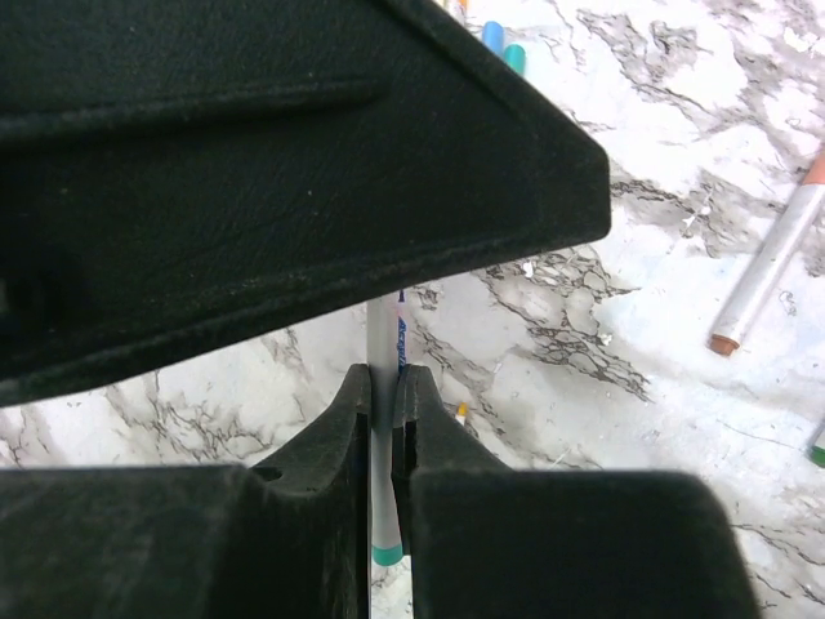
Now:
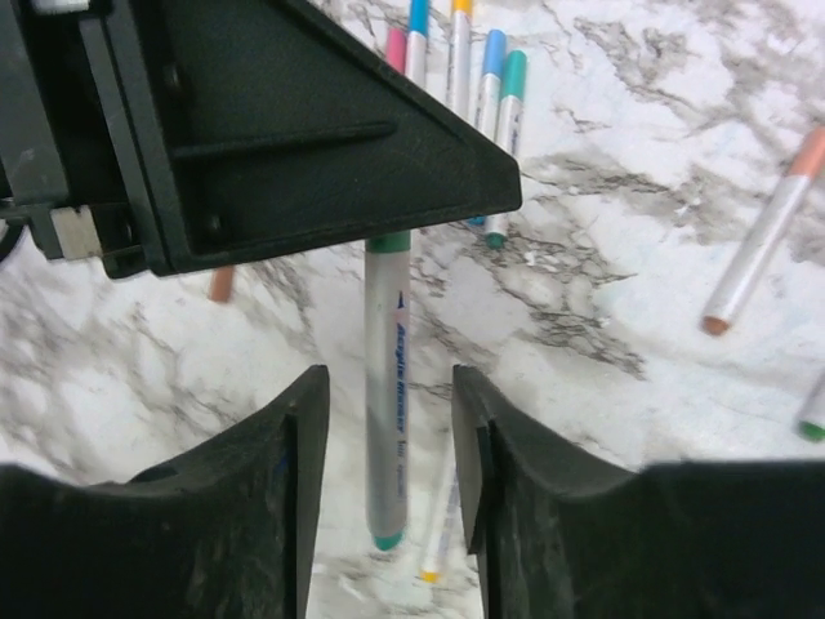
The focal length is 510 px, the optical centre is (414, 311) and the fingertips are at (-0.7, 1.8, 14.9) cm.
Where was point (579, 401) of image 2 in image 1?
[578, 422]
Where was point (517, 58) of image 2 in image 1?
[515, 53]
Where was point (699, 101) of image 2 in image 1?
[710, 101]
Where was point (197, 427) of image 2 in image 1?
[179, 444]
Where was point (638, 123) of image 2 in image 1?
[644, 124]
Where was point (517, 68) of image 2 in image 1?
[515, 64]
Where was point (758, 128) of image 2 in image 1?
[773, 131]
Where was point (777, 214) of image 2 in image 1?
[792, 226]
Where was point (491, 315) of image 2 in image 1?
[487, 329]
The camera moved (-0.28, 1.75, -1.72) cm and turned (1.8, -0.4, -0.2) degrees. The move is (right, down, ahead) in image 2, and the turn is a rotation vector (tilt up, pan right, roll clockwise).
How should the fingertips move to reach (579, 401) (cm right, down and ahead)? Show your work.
Match in image 1: (578, 422)
Lens distortion: small
Without the rotation = (578, 422) rotated by (-1.8, 0.4, 0.2) degrees = (583, 440)
Disparity in y = 440 - 401 = 39 px
Pixels from centre = 440 - 311 = 129 px
Depth = (focal length * move down - pixels from centre * move ahead) / disparity = (510 * 1.75 - 129 * (-1.72)) / 39 = (892.5 - (-221.88)) / 39 = 1114.38 / 39 = 28.6 cm
Right of the camera = (x - centre x) * depth / focal length = (579 - 414) * 28.6 / 510 = 9.3 cm
Down from the camera = (y - centre y) * depth / focal length = (401 - 311) * 28.6 / 510 = 5.0 cm
From the fingertips = (right, down, depth) - fingertips = (9.3, 5.0, 28.6) - (-0.7, 1.8, 14.9) = (10.0, 3.2, 13.7) cm
Between the fingers? no
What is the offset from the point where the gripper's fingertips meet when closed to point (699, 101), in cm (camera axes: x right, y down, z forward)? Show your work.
Match in image 1: (710, 101)
Lens distortion: small
Without the rotation = (710, 101) rotated by (-1.8, 0.4, 0.2) degrees = (712, 120)
Disparity in y = 120 - 101 = 19 px
Pixels from centre = 120 - 311 = -191 px
Depth = (focal length * move down - pixels from centre * move ahead) / disparity = (510 * 1.75 - (-191) * (-1.72)) / 19 = (892.5 - 328.52) / 19 = 563.98 / 19 = 29.7 cm
Right of the camera: about 16.9 cm
Down from the camera: about -12.4 cm
From the fingertips = (right, down, depth) - fingertips = (16.9, -12.4, 29.7) - (-0.7, 1.8, 14.9) = (17.6, -14.2, 14.8) cm
Between the fingers? no
